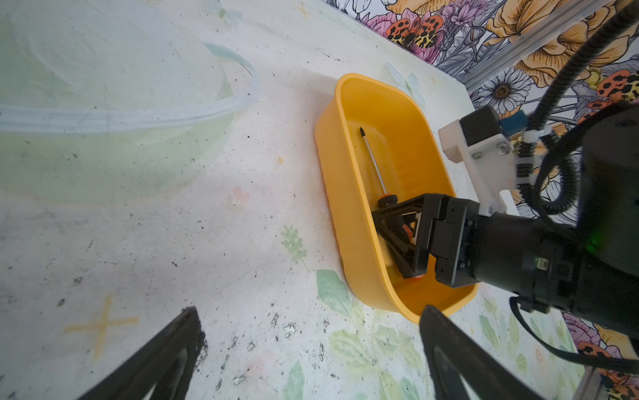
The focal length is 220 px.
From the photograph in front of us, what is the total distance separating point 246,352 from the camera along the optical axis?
17.2 centimetres

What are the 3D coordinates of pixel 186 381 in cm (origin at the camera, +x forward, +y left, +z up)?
(8.4, 4.7, -6.6)

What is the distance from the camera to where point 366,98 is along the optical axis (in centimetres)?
29.2

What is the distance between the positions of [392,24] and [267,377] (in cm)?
63.1

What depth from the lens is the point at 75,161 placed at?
0.511ft

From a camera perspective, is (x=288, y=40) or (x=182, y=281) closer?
(x=182, y=281)

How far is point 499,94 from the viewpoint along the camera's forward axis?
26.24 inches

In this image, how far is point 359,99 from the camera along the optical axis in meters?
0.29

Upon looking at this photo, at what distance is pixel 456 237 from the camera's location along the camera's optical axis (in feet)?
0.61

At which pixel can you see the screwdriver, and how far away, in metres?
(373, 159), 0.325 metres

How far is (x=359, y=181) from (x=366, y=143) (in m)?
0.14

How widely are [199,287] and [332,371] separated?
136 mm

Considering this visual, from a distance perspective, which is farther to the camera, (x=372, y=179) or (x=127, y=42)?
(x=372, y=179)

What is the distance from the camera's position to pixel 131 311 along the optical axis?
0.15 meters

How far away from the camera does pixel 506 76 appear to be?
2.147 feet

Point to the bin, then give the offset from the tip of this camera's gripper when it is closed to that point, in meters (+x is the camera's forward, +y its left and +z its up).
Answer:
[348, 214], offset (0.129, -0.037, 0.032)

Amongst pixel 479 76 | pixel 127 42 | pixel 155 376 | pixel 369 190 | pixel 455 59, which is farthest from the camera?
pixel 479 76

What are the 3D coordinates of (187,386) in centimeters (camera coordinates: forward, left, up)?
(8.5, 4.7, -6.8)

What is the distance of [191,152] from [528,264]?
0.923 feet
